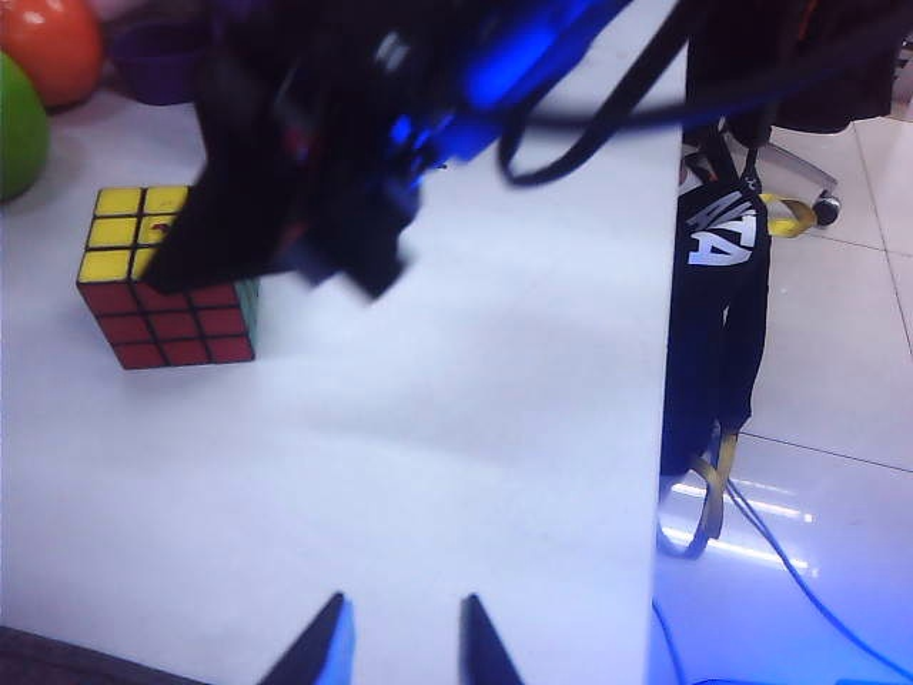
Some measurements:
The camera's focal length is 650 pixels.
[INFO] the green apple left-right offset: left 22 centimeters
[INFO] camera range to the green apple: 33 centimeters
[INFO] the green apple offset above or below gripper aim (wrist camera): up 2 centimeters
